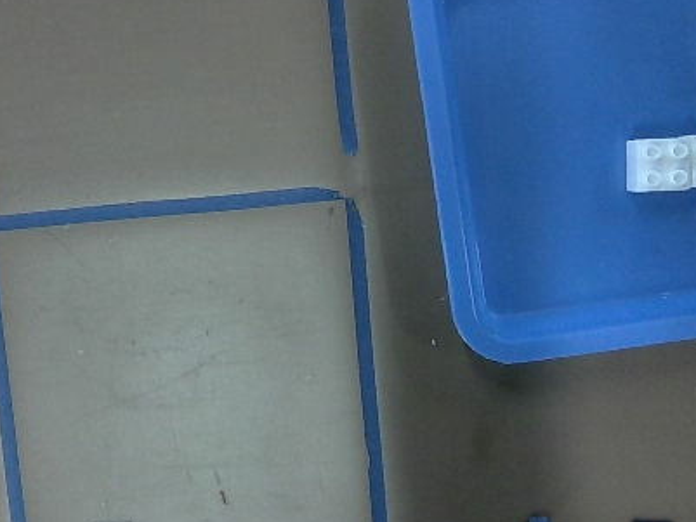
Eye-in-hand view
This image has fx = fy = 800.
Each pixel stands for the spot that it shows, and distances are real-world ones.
Q1. I'm wondering how far the spot at (346, 63) is from the spot at (124, 13). A rough figure will do. Use a full sentence.
A1. The spot at (124, 13) and the spot at (346, 63) sit about 14 centimeters from each other.

Q2. Tell me how far into the scene the spot at (124, 13) sits, measured from the camera. A rough figure will do. Tell me briefly.
A2. The depth of the spot at (124, 13) is 50 centimeters.

Q3. Measure the spot at (573, 137) to the spot at (452, 115), straight line. A rough figure will do. Use a full sentence.
A3. The estimated distance from the spot at (452, 115) to the spot at (573, 137) is 8 centimeters.

Q4. Along the viewing direction, how far away is the spot at (346, 63)? A rough figure will do. Use a full sentence.
A4. Looking through the camera, the spot at (346, 63) is about 51 centimeters away.

